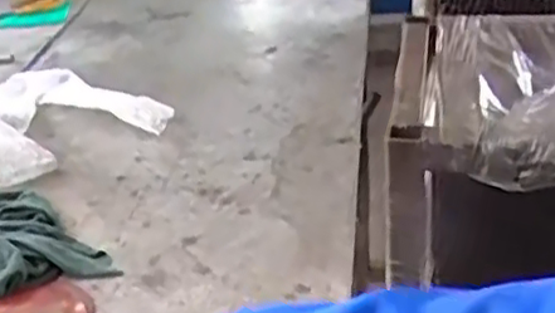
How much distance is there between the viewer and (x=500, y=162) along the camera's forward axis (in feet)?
1.927

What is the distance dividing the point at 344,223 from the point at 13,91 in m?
0.573

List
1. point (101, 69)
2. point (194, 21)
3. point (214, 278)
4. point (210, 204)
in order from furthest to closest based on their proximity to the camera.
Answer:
1. point (194, 21)
2. point (101, 69)
3. point (210, 204)
4. point (214, 278)

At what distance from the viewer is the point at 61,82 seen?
1180 millimetres

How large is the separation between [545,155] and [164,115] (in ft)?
1.929

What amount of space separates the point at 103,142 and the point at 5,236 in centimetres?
27.7

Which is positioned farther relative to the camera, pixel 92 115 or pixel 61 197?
pixel 92 115

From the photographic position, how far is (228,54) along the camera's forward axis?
123.5 cm

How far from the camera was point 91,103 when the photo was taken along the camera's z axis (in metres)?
1.110

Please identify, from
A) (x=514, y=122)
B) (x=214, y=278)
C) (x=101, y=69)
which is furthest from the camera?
(x=101, y=69)

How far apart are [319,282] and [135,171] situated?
0.317 m

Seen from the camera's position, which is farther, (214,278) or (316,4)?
(316,4)

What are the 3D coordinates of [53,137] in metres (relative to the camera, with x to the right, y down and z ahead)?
(-0.298, -0.025, 1.034)

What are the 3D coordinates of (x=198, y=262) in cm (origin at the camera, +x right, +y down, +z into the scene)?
(-8.0, 10.6, 78.7)

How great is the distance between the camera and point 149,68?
1225 millimetres

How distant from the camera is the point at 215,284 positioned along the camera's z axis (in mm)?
752

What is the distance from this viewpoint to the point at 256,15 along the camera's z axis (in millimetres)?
1476

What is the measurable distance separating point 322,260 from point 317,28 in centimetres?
68.1

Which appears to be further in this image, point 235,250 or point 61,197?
point 61,197

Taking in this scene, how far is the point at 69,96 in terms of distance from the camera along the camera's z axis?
1.151 m

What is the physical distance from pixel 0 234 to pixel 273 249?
0.274 m

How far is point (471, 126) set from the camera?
0.596 meters

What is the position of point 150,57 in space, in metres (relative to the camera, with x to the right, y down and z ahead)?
(-0.200, -0.157, 1.229)
